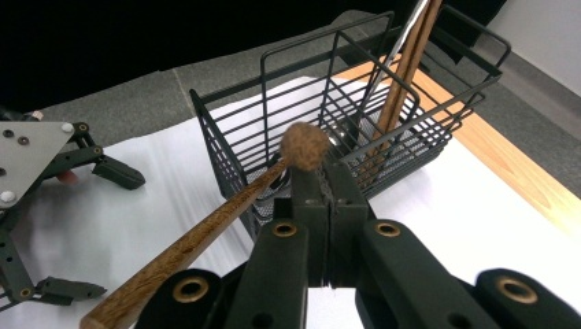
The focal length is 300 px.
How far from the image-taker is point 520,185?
0.335 metres

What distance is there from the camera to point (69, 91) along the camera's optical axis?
1.016 meters

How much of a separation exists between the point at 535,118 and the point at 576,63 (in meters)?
0.257

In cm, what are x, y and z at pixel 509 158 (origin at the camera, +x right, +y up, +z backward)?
(26.6, 0.6, -35.8)

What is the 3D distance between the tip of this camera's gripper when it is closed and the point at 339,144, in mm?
159

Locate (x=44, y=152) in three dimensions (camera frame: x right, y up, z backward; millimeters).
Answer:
(-143, 6, -173)

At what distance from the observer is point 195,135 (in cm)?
32.4

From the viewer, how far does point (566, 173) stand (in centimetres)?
113.3

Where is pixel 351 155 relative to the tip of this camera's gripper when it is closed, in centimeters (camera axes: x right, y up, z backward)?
(2.5, 1.1, -4.9)

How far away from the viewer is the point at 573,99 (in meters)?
1.276

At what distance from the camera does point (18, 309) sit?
221 mm

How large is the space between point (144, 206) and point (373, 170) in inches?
8.20

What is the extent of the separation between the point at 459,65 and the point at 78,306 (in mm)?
1742

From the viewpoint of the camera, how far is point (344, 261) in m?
0.081

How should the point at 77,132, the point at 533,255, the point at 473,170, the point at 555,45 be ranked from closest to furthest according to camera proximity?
the point at 77,132 < the point at 533,255 < the point at 473,170 < the point at 555,45

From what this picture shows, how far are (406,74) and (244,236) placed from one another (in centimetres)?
19.3

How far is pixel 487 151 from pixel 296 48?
3.545ft

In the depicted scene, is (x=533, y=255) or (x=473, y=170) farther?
(x=473, y=170)

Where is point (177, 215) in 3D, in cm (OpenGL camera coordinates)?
(-10.3, -4.8, -27.2)

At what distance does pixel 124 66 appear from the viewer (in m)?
1.050

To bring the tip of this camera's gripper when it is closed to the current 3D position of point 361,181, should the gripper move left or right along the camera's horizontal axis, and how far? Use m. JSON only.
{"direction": "right", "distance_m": 0.051}

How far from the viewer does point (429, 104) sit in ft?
1.300

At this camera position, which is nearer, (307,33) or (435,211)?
(435,211)

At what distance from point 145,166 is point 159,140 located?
33 millimetres

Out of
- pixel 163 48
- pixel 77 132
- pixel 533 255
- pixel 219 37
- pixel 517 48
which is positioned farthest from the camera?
pixel 517 48

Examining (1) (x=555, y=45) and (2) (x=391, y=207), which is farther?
(1) (x=555, y=45)

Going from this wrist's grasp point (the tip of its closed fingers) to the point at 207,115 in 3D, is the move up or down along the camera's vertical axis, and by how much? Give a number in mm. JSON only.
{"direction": "up", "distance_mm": 32}
